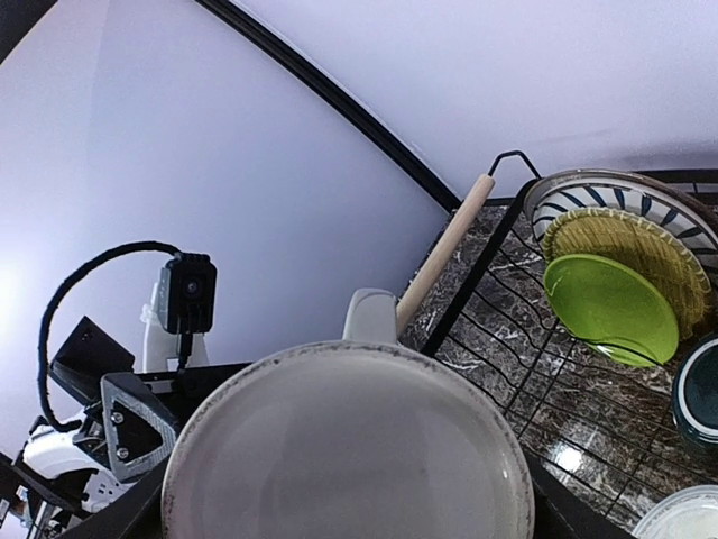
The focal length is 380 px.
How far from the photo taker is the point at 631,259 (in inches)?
10.85

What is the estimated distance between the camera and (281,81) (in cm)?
67.5

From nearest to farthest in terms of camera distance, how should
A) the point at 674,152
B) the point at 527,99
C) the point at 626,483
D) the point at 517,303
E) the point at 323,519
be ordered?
the point at 323,519
the point at 626,483
the point at 674,152
the point at 527,99
the point at 517,303

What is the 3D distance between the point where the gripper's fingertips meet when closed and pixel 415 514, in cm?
3.4

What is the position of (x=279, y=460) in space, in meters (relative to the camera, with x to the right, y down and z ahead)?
(-0.013, 0.036, 0.066)

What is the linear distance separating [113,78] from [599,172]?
742 millimetres

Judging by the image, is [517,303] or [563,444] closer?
[563,444]

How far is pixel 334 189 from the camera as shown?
74.2cm

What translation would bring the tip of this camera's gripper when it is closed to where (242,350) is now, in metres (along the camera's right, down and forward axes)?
(-0.201, 0.101, 0.608)

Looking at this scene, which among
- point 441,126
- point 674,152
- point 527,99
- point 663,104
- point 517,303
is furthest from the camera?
point 441,126

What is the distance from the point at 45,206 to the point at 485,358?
761mm

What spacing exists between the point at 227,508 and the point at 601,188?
0.307 metres

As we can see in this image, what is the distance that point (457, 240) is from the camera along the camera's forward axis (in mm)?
359

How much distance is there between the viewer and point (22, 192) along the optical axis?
1.668 feet

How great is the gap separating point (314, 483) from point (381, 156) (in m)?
0.765

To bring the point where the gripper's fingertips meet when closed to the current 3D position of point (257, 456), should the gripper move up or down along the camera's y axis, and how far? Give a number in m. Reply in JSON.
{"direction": "up", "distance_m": 0.016}

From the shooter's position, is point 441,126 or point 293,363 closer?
point 293,363

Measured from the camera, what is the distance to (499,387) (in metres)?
0.442

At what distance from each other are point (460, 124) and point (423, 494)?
24.24 inches

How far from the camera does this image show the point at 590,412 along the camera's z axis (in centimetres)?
32.3

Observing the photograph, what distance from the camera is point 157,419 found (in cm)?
16.0

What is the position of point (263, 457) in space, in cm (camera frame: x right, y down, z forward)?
(-1.6, 3.6, 6.6)

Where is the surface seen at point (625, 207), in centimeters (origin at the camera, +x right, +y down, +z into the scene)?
(21.7, -4.9, 24.5)

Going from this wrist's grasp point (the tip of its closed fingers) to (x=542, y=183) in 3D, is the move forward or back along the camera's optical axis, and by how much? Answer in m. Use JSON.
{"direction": "forward", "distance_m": 0.191}

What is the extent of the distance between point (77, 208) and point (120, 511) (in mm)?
677

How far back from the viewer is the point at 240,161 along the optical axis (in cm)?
66.5
